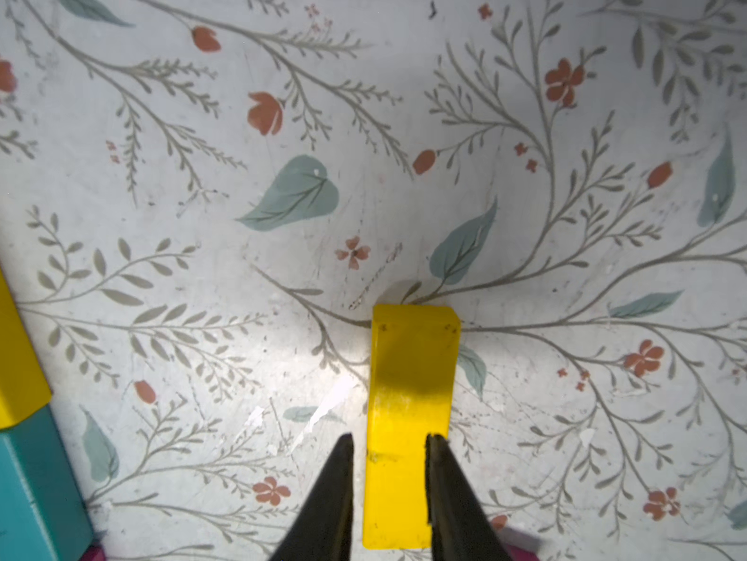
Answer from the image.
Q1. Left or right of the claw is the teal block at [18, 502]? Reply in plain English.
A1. Measured against the claw, the teal block at [18, 502] lies left.

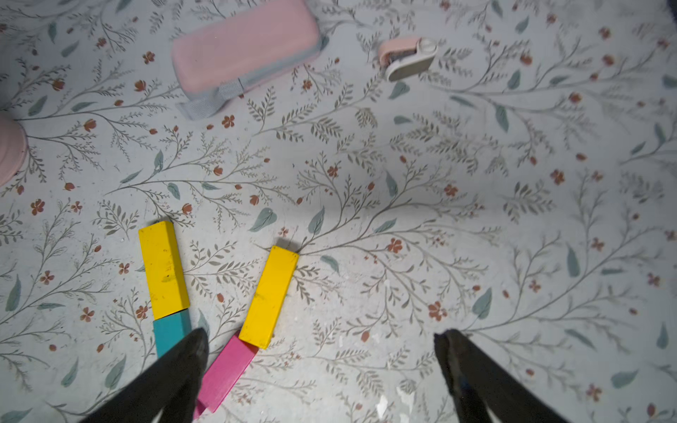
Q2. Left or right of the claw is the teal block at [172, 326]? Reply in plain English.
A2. Measured against the claw, the teal block at [172, 326] lies left.

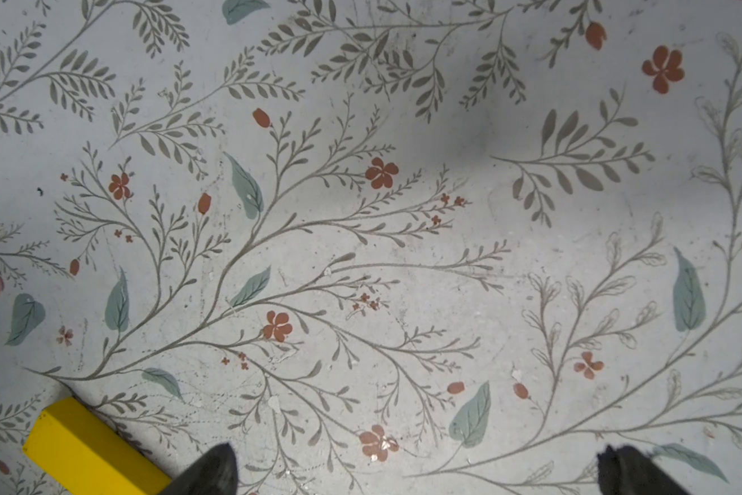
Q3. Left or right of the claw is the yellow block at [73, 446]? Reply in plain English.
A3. Measured against the claw, the yellow block at [73, 446] lies left.

